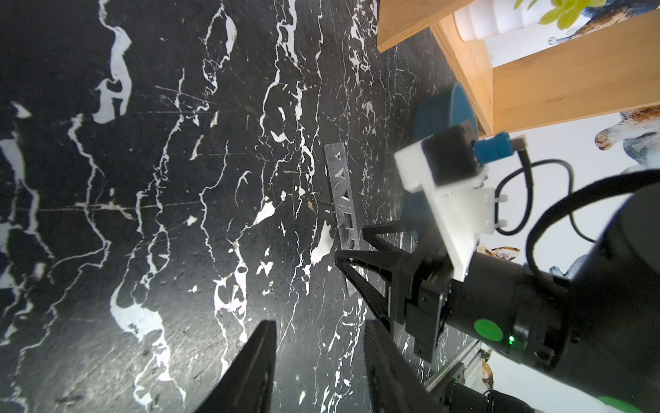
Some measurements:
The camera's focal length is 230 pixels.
**Work out how far the spot at pixel (257, 89) is from the camera's viewpoint.
1. 885mm 2. 186mm 3. 85mm 4. 406mm**
2.

**Can you tell how far the spot at pixel (371, 97) is from the camera?
1. 572mm 2. 301mm 3. 158mm**
2.

**Which has the larger depth value, the spot at pixel (72, 218) or the spot at pixel (187, 168)?
1. the spot at pixel (187, 168) 2. the spot at pixel (72, 218)**
1.

**The spot at pixel (222, 146) and the spot at pixel (72, 218): distance?
1. 189mm 2. 86mm**
2.

